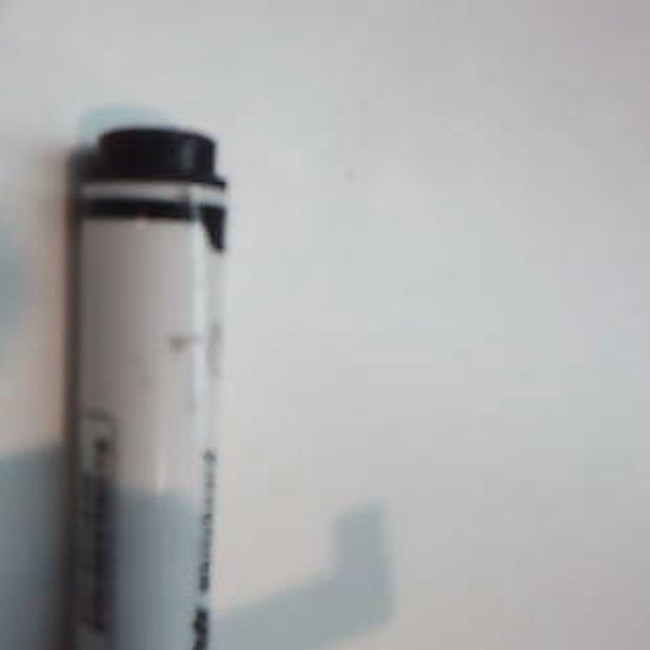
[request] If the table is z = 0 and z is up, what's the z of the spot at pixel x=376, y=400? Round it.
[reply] about 0 centimetres
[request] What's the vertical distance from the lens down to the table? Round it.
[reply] about 10 centimetres
